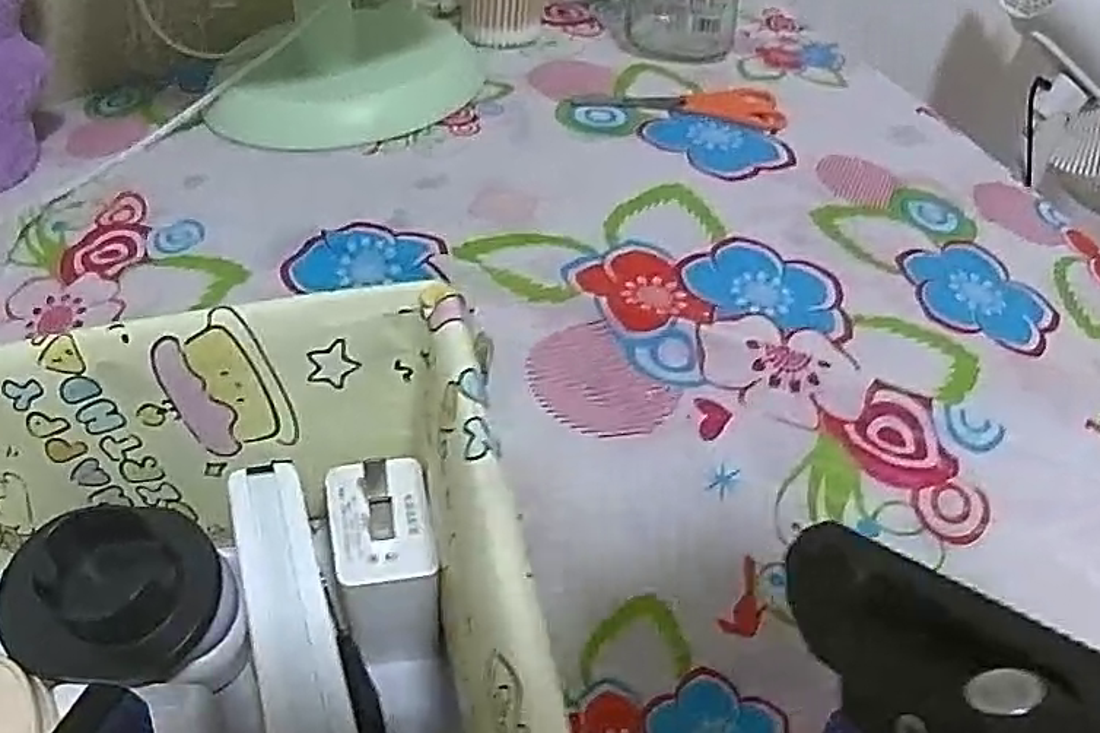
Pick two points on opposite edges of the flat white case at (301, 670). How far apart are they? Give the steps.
Physical span ≈ 2.1 cm
Opposite edges: (256, 680), (342, 663)
Apparent span = sqrt((342 - 256)^2 + (680 - 663)^2) = 88 px
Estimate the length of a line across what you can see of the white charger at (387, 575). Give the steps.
Physical span ≈ 5.6 cm
Opposite edges: (374, 458), (397, 658)
Apparent span = sqrt((397 - 374)^2 + (658 - 458)^2) = 201 px
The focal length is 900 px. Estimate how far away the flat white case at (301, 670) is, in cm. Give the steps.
Depth = focal length * physical span / apparent span = 900 * 2.1 / 88 = 21.5 cm
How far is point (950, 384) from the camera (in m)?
0.333
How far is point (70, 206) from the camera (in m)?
0.445
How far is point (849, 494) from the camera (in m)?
0.299
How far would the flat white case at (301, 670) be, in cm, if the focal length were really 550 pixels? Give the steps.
Depth = focal length * physical span / apparent span = 550 * 2.1 / 88 = 13.1 cm
